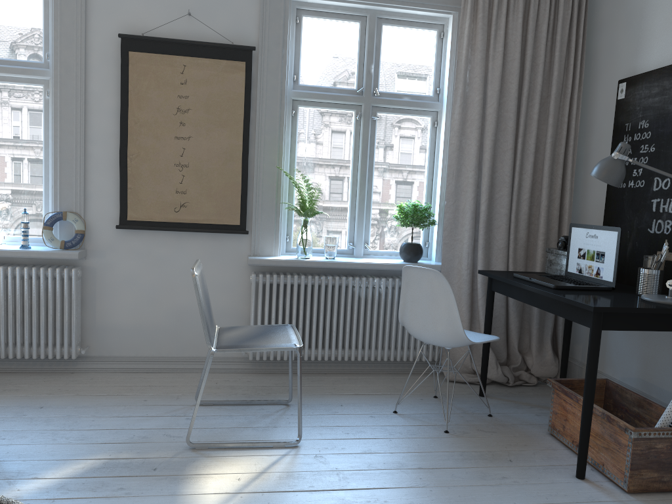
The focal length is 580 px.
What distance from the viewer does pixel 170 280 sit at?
11.9 ft

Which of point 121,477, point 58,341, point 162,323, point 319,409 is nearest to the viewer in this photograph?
point 121,477

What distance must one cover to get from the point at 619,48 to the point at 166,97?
8.91ft

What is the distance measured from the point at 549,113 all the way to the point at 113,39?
2677 millimetres

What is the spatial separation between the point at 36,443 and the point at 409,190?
2620mm

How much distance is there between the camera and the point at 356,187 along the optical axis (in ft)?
12.6

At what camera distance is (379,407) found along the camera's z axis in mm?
3221

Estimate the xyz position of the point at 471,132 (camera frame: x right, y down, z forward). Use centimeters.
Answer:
(84, -80, 359)

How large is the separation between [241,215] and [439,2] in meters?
1.84

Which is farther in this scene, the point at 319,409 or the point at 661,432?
the point at 319,409

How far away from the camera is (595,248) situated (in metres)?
3.00

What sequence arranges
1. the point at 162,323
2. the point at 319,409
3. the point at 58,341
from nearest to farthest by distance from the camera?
the point at 319,409 < the point at 58,341 < the point at 162,323

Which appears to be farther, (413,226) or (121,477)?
(413,226)

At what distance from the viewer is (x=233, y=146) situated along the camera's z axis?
3.56m

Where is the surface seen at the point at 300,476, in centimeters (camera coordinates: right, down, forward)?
(-14, 87, 238)

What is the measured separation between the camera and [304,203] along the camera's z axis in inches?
142

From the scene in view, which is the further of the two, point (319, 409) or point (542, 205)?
point (542, 205)

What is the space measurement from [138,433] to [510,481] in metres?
1.68

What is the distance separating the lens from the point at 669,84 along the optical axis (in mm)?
2981

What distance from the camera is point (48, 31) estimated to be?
11.3 ft

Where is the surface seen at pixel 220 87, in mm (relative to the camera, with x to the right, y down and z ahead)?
(-694, -1055, 3507)

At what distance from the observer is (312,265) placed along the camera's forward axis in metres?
3.57

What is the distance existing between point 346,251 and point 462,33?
1533mm
